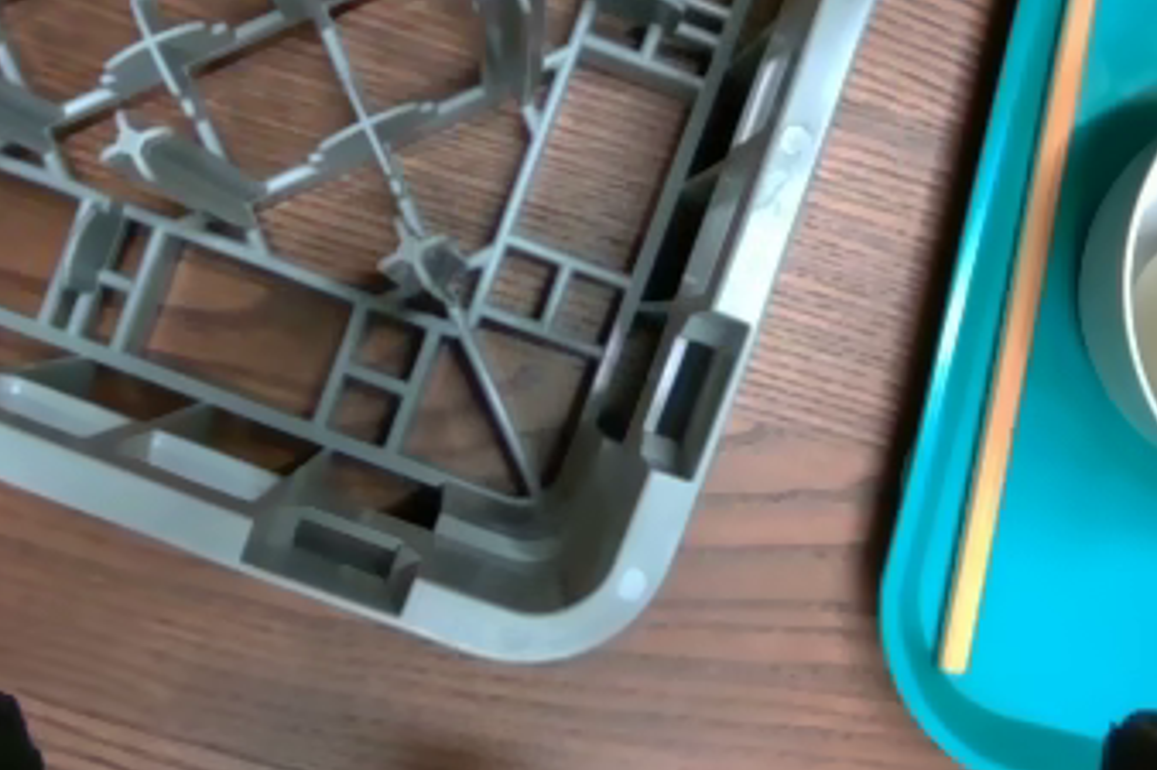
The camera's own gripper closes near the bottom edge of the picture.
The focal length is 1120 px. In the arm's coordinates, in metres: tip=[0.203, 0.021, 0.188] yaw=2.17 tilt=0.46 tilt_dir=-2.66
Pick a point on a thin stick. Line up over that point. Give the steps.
Thin stick: pixel (1059, 121)
Spot straight below the gripper: (522, 494)
Gap right in the picture ≈ 0.140 m
Gap up in the picture ≈ 0.098 m
Picture right, in the arm's axes = (cos(yaw), sin(yaw)) = (cos(2.17), sin(2.17)) = (-0.564, 0.826)
Picture up, in the arm's axes = (-sin(yaw), cos(yaw)) = (-0.826, -0.564)
Move = gap right × picture right + gap up × picture up = 0.140 × (-0.564, 0.826) + 0.098 × (-0.826, -0.564) = (-0.160, 0.060) m
Goal = tip + move = (0.203, 0.021) + (-0.160, 0.060) = (0.043, 0.081) m
Distance to move = √((-0.160)² + 0.060²) = 0.171 m
Already lined up (within 0.02 m)? 0.171 ≥ 0.02, so no
